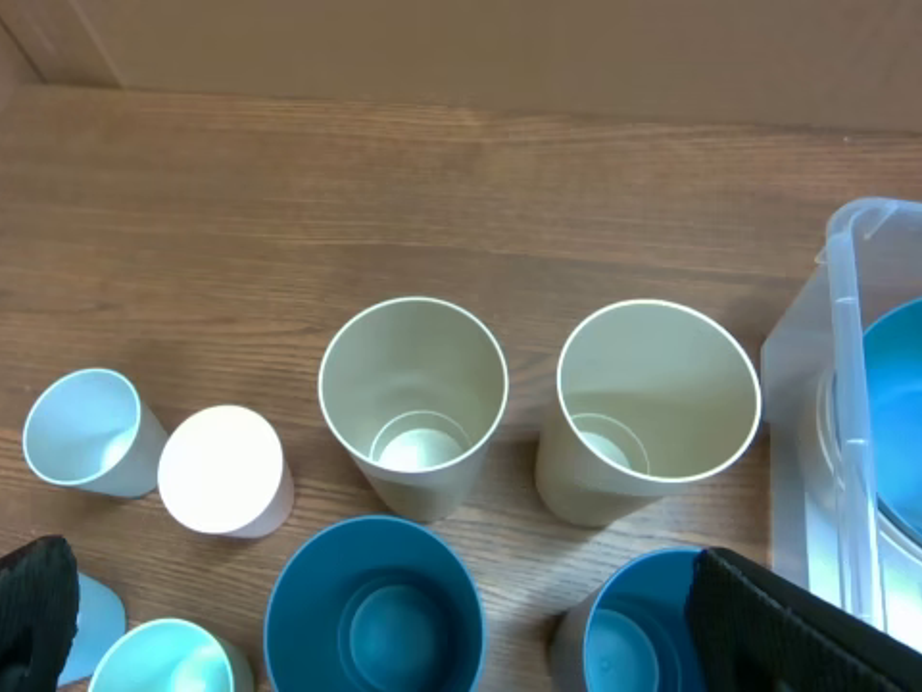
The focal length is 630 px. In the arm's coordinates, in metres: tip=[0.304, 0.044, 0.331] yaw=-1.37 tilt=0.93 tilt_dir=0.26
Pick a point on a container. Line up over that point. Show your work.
Container: at (909, 250)
Going straight down, the gripper lands at: (421, 642)
Error right in the picture ≈ 0.292 m
Error up in the picture ≈ 0.207 m
Picture right, in the arm's axes = (cos(yaw), sin(yaw)) = (cos(-1.37), sin(-1.37)) = (0.199, -0.980)
Picture up, in the arm's axes = (-sin(yaw), cos(yaw)) = (0.980, 0.199)
Move = error right × picture right + error up × picture up = 0.292 × (0.199, -0.980) + 0.207 × (0.980, 0.199) = (0.261, -0.245) m
New position = tip + move = (0.304, 0.044) + (0.261, -0.245) = (0.565, -0.201) m
Length of the move = √(0.261² + (-0.245)²) = 0.358 m
Already lined up (within 0.02 m)? 0.358 ≥ 0.02, so no
